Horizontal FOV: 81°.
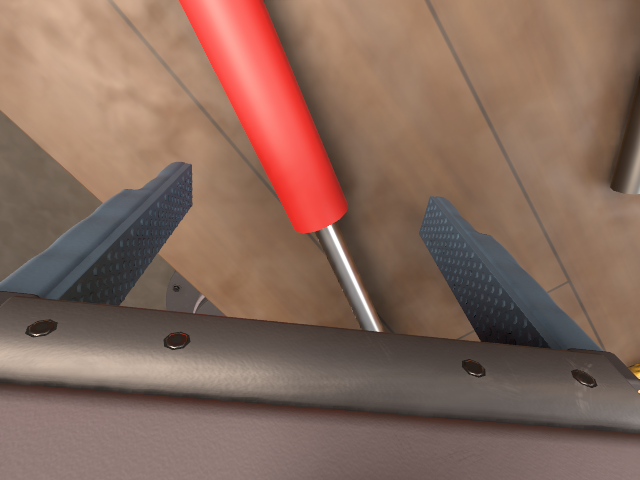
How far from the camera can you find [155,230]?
15.3 cm

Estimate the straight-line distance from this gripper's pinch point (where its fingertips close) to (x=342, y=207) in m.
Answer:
0.026

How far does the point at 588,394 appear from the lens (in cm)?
7.4

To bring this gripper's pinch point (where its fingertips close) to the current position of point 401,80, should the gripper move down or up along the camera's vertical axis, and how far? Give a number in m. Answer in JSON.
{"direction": "up", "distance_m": 0.075}

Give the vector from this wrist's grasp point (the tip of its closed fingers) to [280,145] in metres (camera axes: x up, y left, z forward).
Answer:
(0.028, 0.016, -0.008)

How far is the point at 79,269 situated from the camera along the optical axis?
0.103 m

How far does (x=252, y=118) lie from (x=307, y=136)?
0.100ft

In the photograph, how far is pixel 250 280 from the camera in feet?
0.951

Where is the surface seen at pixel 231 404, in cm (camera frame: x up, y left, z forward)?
(-2.6, 1.4, 6.0)

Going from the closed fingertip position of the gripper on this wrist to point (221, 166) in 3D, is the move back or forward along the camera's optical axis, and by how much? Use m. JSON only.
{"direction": "forward", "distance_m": 0.041}

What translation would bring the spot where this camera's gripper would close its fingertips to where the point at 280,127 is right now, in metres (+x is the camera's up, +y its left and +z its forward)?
(0.037, 0.016, -0.012)

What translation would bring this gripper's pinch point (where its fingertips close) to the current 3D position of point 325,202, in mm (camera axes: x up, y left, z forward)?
(0, -8, 10)

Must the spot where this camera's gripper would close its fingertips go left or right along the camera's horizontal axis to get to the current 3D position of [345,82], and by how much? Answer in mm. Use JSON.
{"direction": "right", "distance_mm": 20}

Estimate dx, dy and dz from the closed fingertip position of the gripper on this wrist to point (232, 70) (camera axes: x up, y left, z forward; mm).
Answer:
(61, 38, -24)

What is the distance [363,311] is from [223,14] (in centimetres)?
19.6

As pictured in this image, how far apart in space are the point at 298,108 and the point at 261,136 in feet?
0.080

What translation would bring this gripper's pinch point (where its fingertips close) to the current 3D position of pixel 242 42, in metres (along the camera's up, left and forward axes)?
(0.071, 0.032, -0.031)

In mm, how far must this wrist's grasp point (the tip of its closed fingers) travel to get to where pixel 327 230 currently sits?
34

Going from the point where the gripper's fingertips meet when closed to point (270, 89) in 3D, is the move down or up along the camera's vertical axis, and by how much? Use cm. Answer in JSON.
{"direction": "up", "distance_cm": 5.3}

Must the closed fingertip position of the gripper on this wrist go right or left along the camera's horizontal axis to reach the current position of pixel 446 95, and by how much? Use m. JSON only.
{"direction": "right", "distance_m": 0.083}
